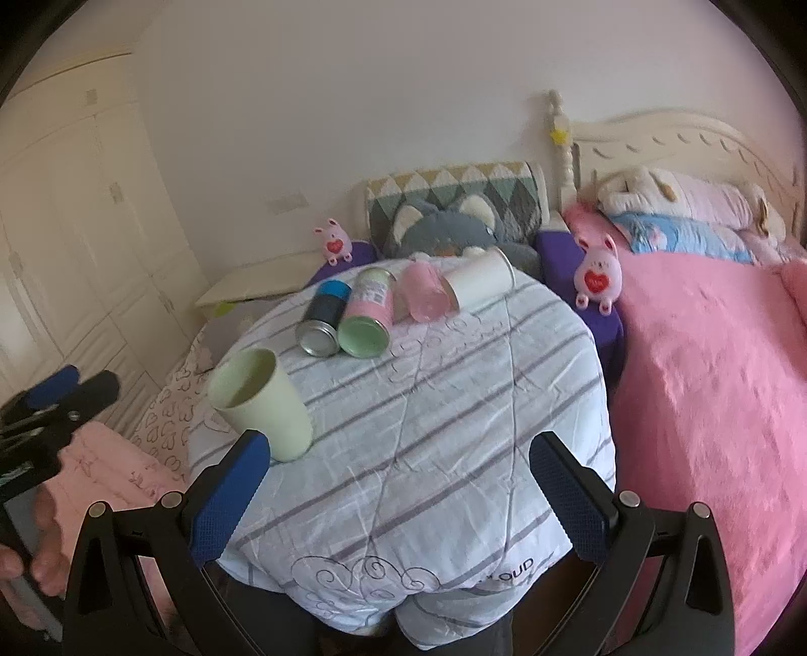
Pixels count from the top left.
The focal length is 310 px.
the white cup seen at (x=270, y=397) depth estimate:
24.4 centimetres.
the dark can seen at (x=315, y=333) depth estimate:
39.7 centimetres.
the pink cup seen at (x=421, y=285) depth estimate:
40.9 centimetres.
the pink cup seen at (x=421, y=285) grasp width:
5.2 centimetres.
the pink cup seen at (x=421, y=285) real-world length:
8.7 centimetres.
